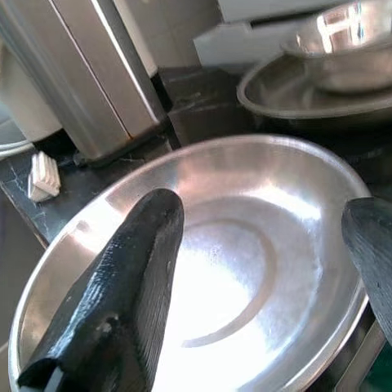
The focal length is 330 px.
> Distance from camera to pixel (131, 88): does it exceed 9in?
Yes.
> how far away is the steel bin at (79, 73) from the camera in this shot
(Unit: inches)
About 12.9in.
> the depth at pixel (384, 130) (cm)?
About 21.8cm.
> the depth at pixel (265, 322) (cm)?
About 15.4cm.
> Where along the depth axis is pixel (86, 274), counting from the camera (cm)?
About 6.6cm.
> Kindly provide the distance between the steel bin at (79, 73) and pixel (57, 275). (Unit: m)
About 0.207m.
